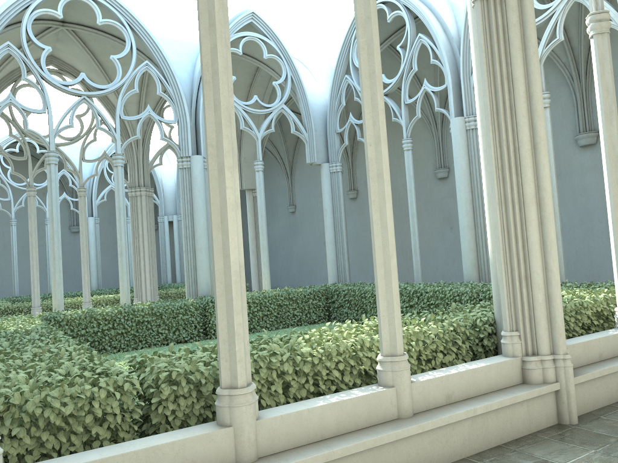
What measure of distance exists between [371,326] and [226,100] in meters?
2.73

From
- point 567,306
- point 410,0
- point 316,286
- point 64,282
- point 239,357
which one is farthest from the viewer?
point 64,282

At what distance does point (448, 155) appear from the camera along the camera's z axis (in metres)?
16.3

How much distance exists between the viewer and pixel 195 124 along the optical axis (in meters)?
12.4

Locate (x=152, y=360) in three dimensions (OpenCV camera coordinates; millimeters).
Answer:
(-1057, 869, 3610)

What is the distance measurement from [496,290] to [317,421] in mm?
2392

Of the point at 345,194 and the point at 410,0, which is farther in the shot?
the point at 345,194

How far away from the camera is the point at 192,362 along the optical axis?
142 inches

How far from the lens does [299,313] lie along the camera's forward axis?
39.6 feet

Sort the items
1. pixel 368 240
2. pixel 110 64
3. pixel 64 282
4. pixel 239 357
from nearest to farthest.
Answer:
1. pixel 239 357
2. pixel 110 64
3. pixel 368 240
4. pixel 64 282

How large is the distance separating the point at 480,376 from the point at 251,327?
756cm

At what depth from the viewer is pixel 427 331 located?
4727mm

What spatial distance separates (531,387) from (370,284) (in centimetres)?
719

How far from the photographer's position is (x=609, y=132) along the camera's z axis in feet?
19.2

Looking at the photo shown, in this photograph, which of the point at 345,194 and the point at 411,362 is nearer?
the point at 411,362

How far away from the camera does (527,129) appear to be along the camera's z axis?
4.76 meters

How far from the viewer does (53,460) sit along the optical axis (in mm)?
2837

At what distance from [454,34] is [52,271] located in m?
9.27

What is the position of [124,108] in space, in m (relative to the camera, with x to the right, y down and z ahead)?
(-5.35, -3.55, 15.49)

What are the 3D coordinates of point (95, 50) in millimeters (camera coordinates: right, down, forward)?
(-5650, -4787, 14174)

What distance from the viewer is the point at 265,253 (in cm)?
1293

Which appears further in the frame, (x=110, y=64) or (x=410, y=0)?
(x=110, y=64)

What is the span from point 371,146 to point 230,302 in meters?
1.63
